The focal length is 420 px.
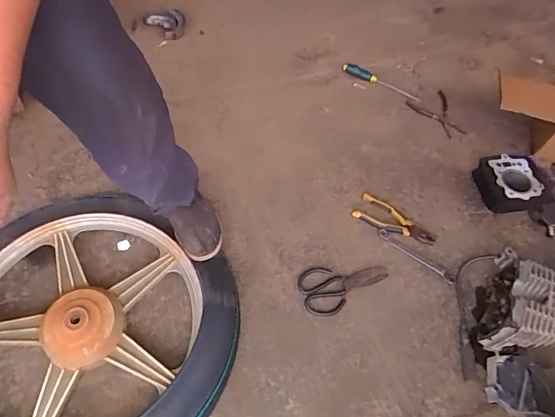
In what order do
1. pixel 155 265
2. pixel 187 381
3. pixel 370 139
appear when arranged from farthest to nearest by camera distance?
pixel 370 139, pixel 155 265, pixel 187 381

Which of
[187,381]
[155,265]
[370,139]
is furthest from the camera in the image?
[370,139]

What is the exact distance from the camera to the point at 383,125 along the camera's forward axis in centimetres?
120.5

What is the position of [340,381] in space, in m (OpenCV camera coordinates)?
(0.123, 0.339, 0.824)

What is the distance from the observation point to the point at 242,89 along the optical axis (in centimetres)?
126.3

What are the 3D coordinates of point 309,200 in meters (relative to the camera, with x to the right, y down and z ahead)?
(0.079, -0.020, 1.050)

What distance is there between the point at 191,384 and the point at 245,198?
18.04 inches

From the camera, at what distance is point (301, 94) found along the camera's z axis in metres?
1.277

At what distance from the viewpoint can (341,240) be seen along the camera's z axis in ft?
3.208

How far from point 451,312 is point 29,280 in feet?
3.022

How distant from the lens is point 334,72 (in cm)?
130.0

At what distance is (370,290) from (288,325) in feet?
0.644

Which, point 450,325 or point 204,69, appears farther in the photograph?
point 204,69

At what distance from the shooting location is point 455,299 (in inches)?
37.58

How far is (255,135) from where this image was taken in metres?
1.155

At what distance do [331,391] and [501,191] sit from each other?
0.616 meters

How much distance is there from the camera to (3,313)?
2.699 ft

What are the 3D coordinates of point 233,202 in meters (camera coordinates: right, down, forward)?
(-0.108, -0.014, 1.012)

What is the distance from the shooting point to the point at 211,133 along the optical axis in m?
1.113

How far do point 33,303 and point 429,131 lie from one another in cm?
109.4

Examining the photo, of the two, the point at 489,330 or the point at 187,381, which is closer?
the point at 187,381

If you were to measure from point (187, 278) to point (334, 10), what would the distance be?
126.4cm

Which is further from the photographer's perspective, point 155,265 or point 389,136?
point 389,136
